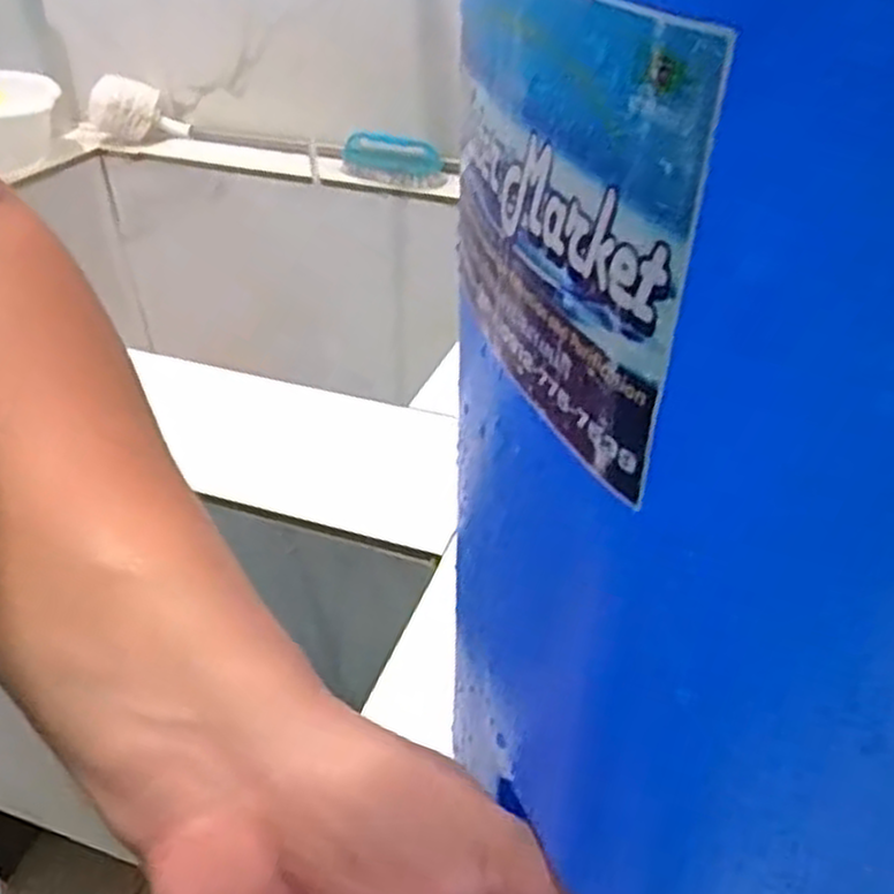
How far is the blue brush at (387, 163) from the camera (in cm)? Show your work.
Edges: (342, 151), (444, 169)
Physical size parallel to the image plane ~ 11.8 cm
Size in the image = sqrt((444 - 342)**2 + (169 - 151)**2) = 104 px
Focal length ~ 850 px
Distance = focal length * physical size / size in the image = 850 * 11.8 / 104 = 96.4 cm
